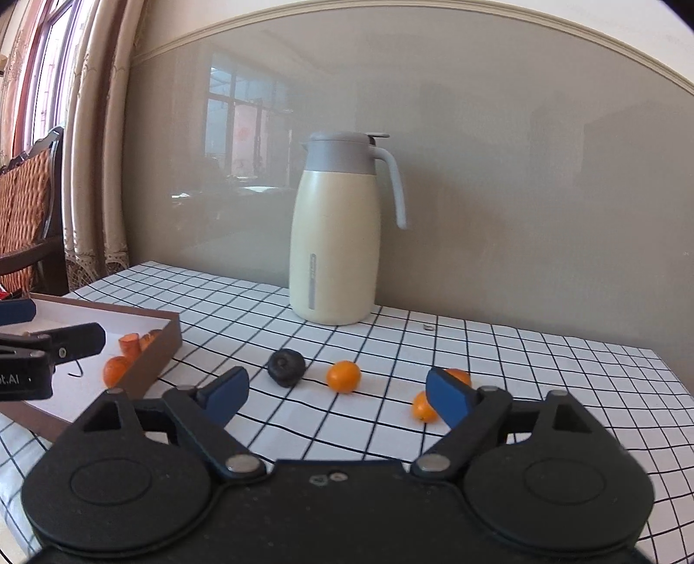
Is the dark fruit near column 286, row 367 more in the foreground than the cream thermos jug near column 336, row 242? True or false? true
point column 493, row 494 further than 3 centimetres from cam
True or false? true
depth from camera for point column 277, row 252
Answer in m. I'd say 0.605 metres.
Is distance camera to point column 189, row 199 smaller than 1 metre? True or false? true
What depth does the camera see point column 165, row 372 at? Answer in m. Roughly 0.326 metres.
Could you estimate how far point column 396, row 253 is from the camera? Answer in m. Estimated at 0.535 metres.
